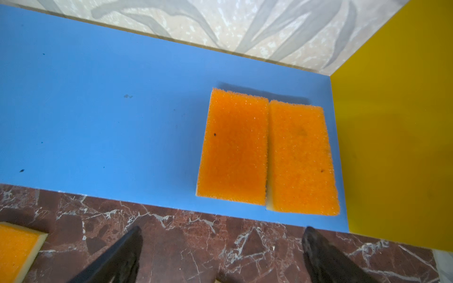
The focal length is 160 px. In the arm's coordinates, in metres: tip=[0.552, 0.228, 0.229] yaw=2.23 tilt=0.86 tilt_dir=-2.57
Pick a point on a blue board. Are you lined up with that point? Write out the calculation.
Blue board: at (98, 110)
Where the gripper would land, going straight down: (209, 219)
Gap right in the image ≈ -0.136 m
Gap up in the image ≈ 0.110 m
Image right, in the arm's axes = (cos(yaw), sin(yaw)) = (cos(2.23), sin(2.23)) = (-0.612, 0.790)
Image up, in the arm's axes = (-sin(yaw), cos(yaw)) = (-0.790, -0.612)
Move = gap right × image right + gap up × image up = -0.136 × (-0.612, 0.790) + 0.110 × (-0.790, -0.612) = (-0.004, -0.175) m
New position = tip + move = (0.552, 0.228) + (-0.004, -0.175) = (0.548, 0.053) m
Distance to move = √((-0.004)² + (-0.175)²) = 0.175 m
Lined up (within 0.02 m)? 0.175 ≥ 0.02, so no
